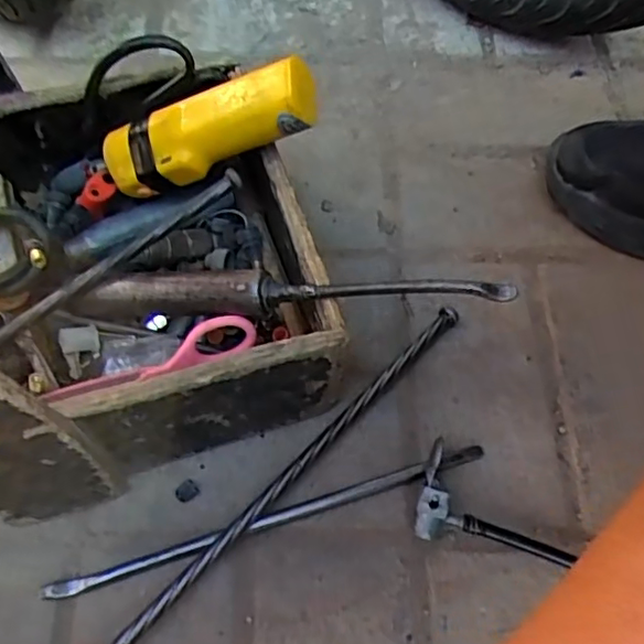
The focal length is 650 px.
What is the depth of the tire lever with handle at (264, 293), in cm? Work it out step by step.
Edges: (82, 293), (518, 293)
Physical size across the line of sight ≈ 23.9 cm
Size in the image = 518 − 82 = 436 px
Depth = focal length × physical size / size in the image = 650 × 23.9 / 436 = 35.6 cm
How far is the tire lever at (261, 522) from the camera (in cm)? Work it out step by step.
Edges: (41, 597), (482, 452)
Physical size across the line of sight ≈ 27.4 cm
Size in the image = √((482 − 41)² + (597 − 452)²) = 464 px
Depth = focal length × physical size / size in the image = 650 × 27.4 / 464 = 38.4 cm
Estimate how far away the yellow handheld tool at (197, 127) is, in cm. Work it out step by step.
Edges: (109, 172), (315, 87)
Physical size across the line of sight ≈ 13.5 cm
Size in the image = √((315 − 109)² + (172 − 87)²) = 223 px
Depth = focal length × physical size / size in the image = 650 × 13.5 / 223 = 39.3 cm
